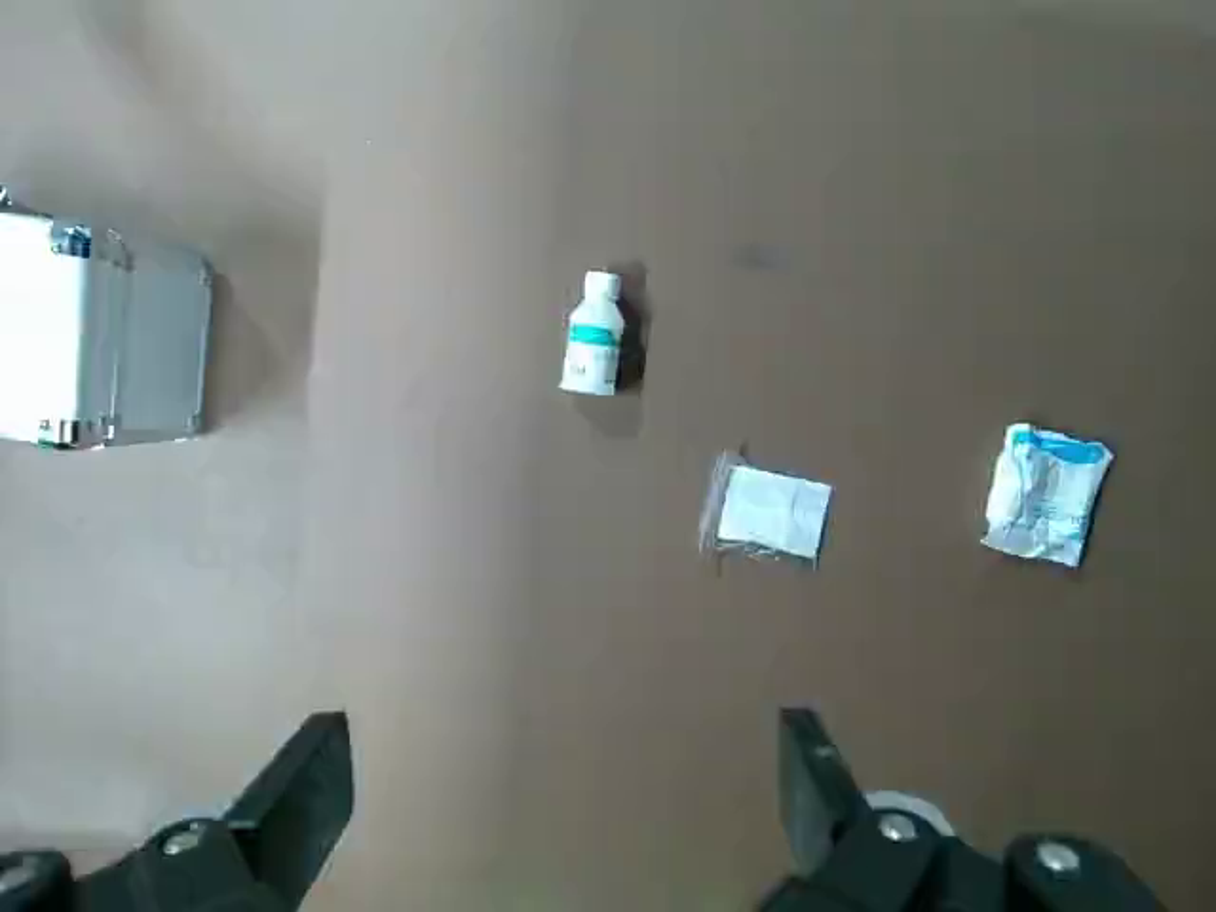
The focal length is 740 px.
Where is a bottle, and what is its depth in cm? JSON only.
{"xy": [597, 323], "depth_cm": 59.3}
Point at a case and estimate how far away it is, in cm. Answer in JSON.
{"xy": [103, 308], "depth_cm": 52.0}
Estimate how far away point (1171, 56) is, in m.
0.59
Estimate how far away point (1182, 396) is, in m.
0.61
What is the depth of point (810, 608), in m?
0.65
